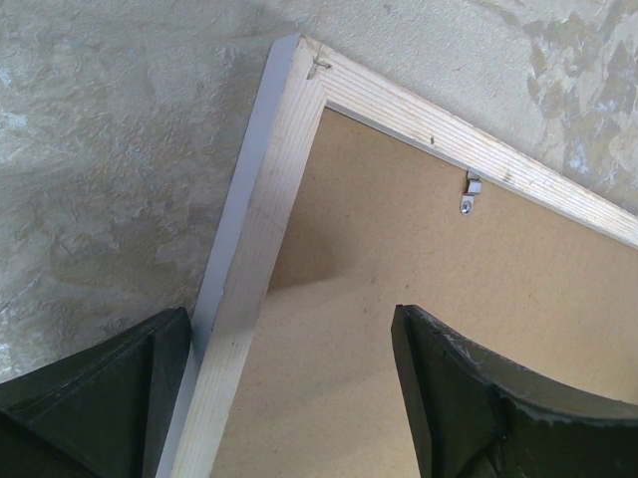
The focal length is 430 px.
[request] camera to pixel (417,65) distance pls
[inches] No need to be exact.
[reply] 7 inches
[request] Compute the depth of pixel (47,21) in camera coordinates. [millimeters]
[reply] 113 millimeters
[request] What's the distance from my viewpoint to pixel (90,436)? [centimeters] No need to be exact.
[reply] 8 centimeters
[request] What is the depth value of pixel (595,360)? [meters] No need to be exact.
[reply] 0.31 meters
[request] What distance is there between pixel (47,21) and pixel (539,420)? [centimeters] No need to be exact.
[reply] 14 centimeters
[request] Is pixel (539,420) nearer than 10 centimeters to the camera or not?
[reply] yep
